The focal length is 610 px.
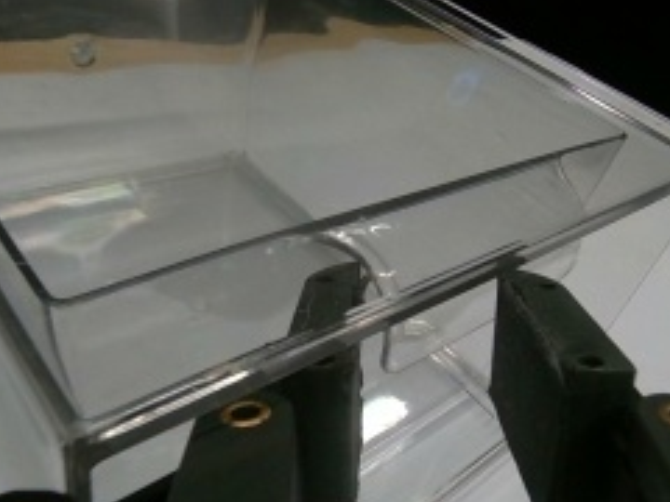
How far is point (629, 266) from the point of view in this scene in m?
0.165

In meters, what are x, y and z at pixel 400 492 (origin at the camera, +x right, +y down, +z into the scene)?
(0.020, 0.074, 0.182)

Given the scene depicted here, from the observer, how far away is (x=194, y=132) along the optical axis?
293 millimetres

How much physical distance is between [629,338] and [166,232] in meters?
0.208

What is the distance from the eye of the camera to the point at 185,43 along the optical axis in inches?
10.67

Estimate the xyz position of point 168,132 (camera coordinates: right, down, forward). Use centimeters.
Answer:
(-7.6, -5.4, 28.6)

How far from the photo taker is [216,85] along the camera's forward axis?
0.946 feet

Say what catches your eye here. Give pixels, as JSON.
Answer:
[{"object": "small rounded clear handle", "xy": [425, 327]}]

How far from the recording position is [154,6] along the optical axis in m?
0.256

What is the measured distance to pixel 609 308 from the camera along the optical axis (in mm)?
175

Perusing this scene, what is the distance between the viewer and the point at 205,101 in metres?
0.289

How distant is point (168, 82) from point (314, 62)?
0.068 meters

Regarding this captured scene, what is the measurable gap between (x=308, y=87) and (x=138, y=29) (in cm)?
7.3

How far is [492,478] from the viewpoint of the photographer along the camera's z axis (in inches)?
7.57
